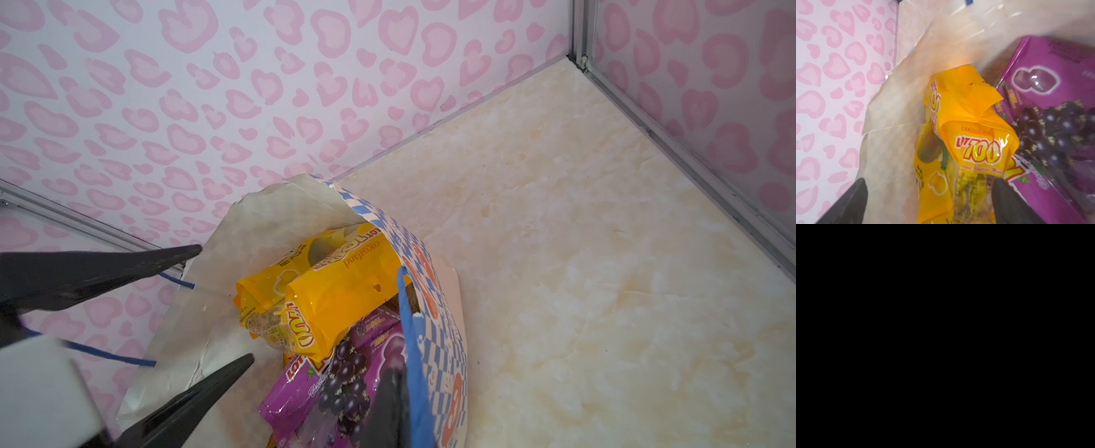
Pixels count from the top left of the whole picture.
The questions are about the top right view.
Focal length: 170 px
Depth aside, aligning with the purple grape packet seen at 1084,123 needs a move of 11.2 cm right and 1.5 cm up.
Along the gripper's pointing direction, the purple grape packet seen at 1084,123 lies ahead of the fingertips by 3.4 cm.
